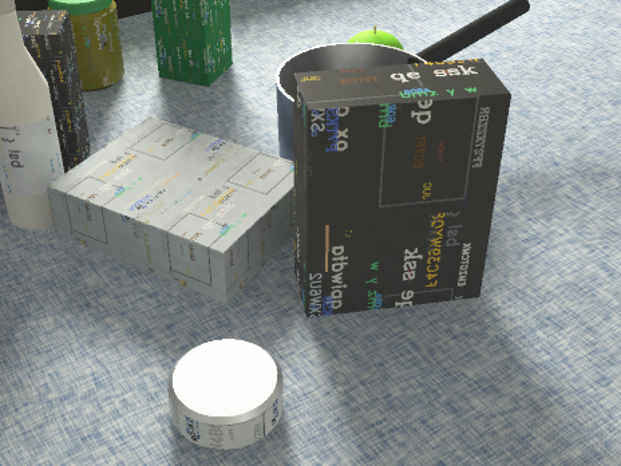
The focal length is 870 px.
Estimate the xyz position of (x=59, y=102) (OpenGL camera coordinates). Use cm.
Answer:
(-25.0, 13.0, -85.8)

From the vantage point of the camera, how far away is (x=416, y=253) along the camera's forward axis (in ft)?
2.372

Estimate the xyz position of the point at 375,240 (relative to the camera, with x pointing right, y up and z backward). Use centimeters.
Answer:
(5.3, -0.6, -70.6)

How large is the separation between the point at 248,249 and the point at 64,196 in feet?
0.595

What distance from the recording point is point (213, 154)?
0.847 m

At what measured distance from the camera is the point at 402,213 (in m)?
0.695

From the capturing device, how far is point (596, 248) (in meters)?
0.825

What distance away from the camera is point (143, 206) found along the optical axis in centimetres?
77.6

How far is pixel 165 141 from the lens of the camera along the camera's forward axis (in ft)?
2.843

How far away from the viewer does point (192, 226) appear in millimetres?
752

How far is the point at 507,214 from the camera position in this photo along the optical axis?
2.845ft

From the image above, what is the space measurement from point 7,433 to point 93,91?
1.765ft

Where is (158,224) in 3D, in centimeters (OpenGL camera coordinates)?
(-13.3, 0.8, -75.5)

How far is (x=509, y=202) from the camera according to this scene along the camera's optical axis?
88.4cm
